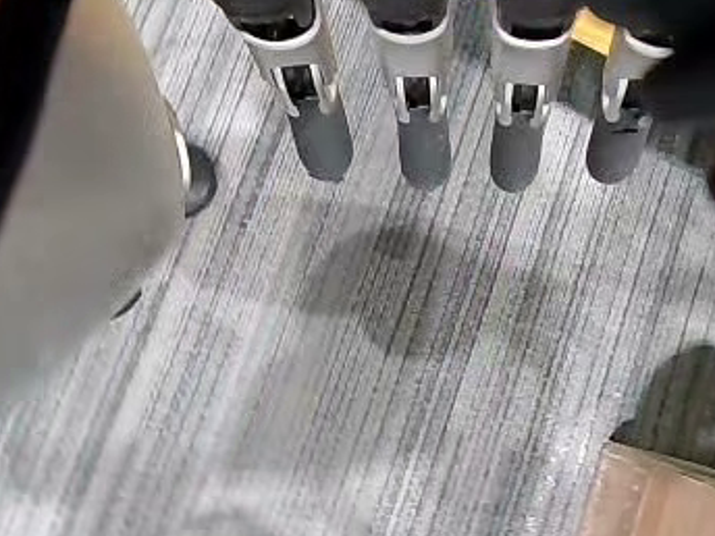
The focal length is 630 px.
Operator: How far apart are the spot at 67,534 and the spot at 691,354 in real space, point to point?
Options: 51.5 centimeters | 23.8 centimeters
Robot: 51.5 centimeters
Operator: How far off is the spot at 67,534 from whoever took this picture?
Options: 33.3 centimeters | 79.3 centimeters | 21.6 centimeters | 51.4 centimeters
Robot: 51.4 centimeters
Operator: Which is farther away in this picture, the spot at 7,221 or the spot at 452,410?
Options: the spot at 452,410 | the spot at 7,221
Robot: the spot at 452,410
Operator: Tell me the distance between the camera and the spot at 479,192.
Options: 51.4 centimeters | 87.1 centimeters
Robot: 51.4 centimeters
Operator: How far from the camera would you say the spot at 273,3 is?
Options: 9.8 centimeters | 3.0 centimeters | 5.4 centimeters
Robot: 9.8 centimeters
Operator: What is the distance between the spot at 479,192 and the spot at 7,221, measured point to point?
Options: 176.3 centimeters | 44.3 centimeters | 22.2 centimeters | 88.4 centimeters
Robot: 44.3 centimeters
